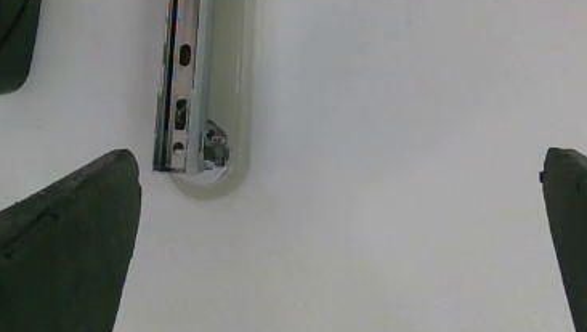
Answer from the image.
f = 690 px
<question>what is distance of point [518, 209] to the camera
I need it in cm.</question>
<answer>26.3</answer>
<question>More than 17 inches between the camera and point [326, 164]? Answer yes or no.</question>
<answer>No</answer>
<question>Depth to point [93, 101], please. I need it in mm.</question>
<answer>325</answer>
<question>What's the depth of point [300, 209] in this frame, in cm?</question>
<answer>29.5</answer>
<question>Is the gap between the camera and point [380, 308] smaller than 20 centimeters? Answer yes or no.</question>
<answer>No</answer>
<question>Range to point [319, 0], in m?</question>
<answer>0.283</answer>
